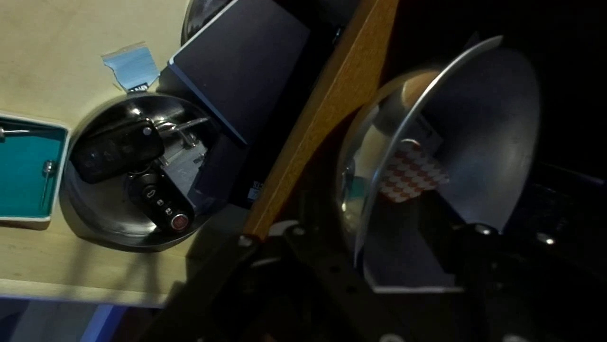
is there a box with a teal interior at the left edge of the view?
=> Yes, a light-rimmed box with a teal interior is partly in view at the left edge.
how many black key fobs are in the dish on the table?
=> Two key fobs
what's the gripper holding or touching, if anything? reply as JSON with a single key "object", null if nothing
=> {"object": "shiny metal bowl"}
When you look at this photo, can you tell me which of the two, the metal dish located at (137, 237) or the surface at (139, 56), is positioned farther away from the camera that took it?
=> the metal dish located at (137, 237)
